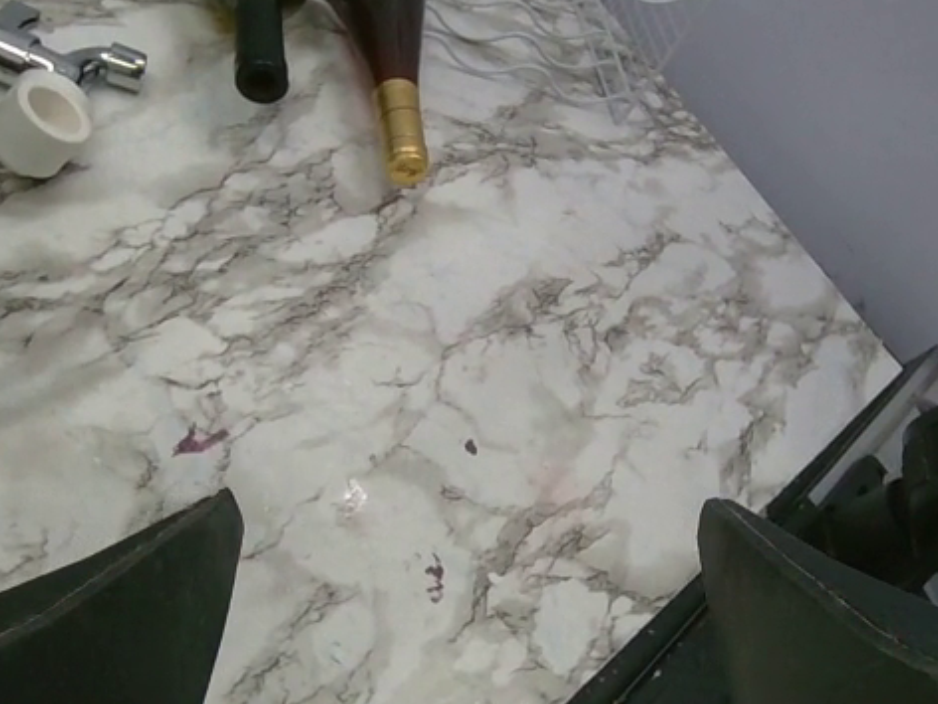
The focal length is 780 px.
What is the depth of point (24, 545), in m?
0.318
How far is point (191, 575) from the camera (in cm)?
12.6
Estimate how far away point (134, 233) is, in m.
0.408
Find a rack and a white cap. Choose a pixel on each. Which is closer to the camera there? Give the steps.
Rack: pixel (579, 10), depth ≈ 74.4 cm
White cap: pixel (40, 128), depth ≈ 35.1 cm
Comparison: 35.1 < 74.4
Answer: white cap
